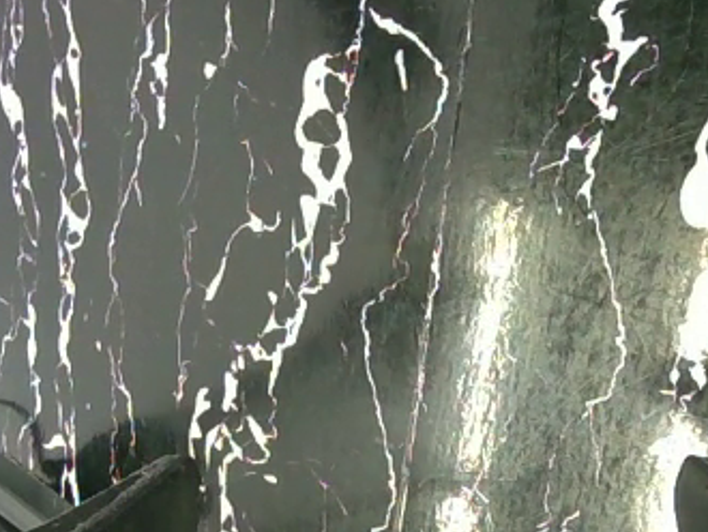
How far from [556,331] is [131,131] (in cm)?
20.5

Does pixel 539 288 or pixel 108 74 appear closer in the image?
pixel 539 288

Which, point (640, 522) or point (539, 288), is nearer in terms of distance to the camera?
point (640, 522)

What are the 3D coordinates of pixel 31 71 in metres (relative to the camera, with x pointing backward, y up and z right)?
(-0.403, 0.085, -0.142)

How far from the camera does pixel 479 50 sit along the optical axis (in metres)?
0.219

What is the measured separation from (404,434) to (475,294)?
48 mm

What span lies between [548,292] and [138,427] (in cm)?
20.6

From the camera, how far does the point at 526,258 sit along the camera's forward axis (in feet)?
0.686

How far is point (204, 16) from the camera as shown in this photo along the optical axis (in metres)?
0.305

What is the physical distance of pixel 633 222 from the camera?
188 mm

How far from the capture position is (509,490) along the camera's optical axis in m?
0.213

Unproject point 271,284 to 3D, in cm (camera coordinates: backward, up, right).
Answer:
(-28.2, -0.7, -2.7)

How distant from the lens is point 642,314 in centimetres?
18.6

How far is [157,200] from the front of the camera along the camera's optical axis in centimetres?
33.0

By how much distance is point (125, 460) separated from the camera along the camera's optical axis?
35.6 cm

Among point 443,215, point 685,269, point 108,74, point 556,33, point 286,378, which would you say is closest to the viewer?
point 685,269

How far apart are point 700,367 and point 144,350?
0.750ft

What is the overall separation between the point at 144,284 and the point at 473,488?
0.171 m

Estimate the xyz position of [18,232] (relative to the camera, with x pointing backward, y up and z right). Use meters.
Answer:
(-0.418, 0.014, -0.157)

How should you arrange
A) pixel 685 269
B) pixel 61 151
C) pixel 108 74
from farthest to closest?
pixel 61 151, pixel 108 74, pixel 685 269

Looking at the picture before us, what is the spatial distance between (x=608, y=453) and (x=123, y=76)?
24.3cm

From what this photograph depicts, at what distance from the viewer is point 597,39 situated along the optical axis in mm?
195

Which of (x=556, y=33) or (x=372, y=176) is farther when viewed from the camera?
(x=372, y=176)
